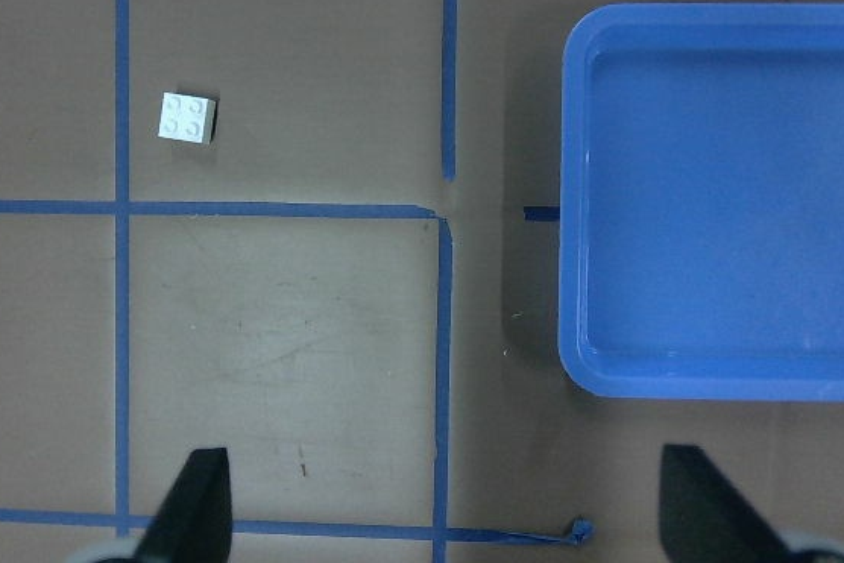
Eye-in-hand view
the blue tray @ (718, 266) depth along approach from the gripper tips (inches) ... 13.3
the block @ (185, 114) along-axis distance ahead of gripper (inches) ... 14.3
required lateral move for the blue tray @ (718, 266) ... right
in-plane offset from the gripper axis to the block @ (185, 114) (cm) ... left 16.5, up 8.3
